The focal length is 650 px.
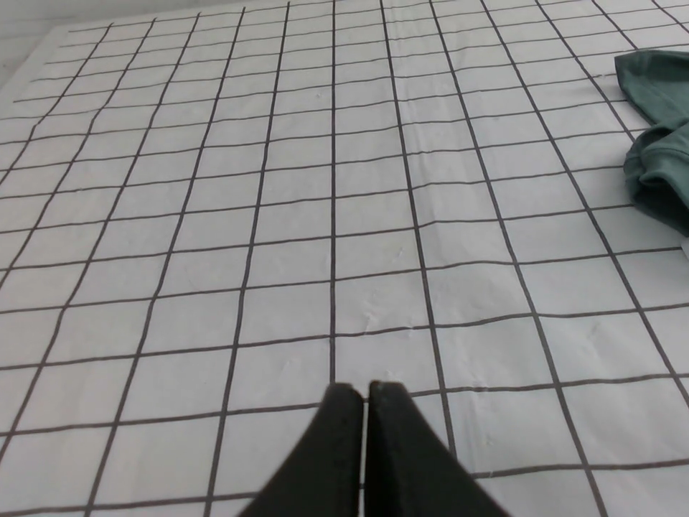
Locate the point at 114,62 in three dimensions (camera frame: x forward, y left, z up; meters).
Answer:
(0.607, 0.213, 0.181)

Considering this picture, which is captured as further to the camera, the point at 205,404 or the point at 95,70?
the point at 95,70

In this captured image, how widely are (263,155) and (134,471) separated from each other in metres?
0.242

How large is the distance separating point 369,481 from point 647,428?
0.185m

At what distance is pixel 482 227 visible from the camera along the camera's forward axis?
35.8 cm

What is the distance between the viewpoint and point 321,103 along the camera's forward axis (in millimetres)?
497

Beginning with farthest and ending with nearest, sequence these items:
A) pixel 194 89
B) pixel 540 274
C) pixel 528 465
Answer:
1. pixel 194 89
2. pixel 540 274
3. pixel 528 465

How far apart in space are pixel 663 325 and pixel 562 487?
0.098 metres

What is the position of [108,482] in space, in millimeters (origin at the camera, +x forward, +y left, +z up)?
(264, 96, -91)

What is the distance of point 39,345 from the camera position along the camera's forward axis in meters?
0.328

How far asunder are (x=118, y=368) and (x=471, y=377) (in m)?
0.165

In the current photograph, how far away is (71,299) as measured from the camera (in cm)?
35.2

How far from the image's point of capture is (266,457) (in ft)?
0.865

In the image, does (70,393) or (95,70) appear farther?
(95,70)

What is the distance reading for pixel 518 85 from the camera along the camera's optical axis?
479 mm

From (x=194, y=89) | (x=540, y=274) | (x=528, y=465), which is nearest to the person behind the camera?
(x=528, y=465)

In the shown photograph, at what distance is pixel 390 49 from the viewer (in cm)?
55.7

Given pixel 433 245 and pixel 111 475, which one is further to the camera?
pixel 433 245

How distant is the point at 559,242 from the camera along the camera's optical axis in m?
0.341

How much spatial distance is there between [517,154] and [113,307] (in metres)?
0.257

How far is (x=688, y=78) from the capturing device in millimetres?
441

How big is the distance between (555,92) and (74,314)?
13.79 inches

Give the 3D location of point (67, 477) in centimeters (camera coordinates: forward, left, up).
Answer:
(26.7, 11.4, -9.0)
